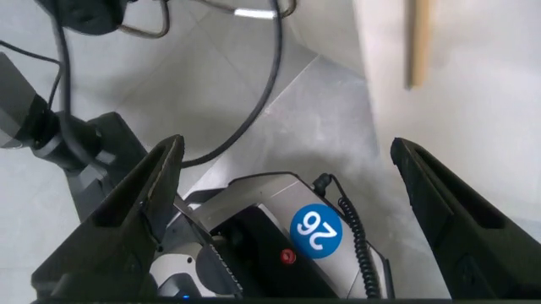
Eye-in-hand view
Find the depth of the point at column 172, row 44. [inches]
24.3 inches.

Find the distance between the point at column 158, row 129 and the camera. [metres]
0.714 metres.

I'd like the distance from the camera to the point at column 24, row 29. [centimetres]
45.3 centimetres.

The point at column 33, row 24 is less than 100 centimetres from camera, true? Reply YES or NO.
YES.

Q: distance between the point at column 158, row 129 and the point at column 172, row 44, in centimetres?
22.2 centimetres.

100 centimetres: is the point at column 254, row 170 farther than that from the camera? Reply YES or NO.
NO.

